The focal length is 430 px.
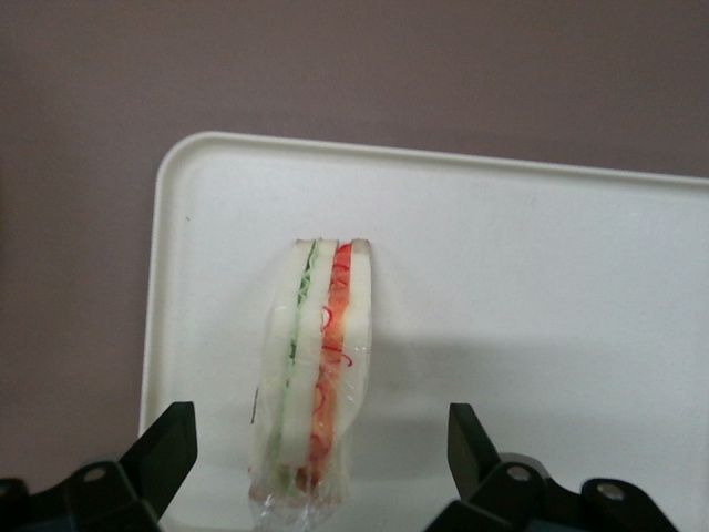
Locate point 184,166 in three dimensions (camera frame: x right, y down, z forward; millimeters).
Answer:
(-106, -64, 262)

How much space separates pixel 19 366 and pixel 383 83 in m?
0.290

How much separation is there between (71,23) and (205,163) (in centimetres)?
11.8

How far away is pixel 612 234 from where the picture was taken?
27.4 centimetres

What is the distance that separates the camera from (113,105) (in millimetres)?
265

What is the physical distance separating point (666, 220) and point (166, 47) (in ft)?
1.098

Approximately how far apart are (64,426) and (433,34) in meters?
0.340

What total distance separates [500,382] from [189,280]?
8.15 inches

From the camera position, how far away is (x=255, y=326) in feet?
0.886

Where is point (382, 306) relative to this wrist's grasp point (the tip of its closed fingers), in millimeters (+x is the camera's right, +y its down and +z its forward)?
(28, -31, 108)

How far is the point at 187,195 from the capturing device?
26.5 centimetres

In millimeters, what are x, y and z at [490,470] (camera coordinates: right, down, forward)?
(35, 52, 111)

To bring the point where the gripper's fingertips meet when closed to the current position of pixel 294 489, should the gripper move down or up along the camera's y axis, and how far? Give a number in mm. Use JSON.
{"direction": "down", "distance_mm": 44}

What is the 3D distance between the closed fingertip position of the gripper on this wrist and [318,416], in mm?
33

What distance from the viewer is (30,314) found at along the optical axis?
268mm

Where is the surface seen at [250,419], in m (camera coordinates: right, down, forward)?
(-0.068, 0.094, 0.272)

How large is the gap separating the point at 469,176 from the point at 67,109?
0.254m

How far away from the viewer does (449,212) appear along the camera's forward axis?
27.1cm

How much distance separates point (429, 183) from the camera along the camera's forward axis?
270mm

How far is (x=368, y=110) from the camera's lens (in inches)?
10.56

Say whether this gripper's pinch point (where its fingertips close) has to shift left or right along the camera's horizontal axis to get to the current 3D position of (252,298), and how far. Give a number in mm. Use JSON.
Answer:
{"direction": "left", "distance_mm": 54}

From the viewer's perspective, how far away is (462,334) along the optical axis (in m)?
0.273
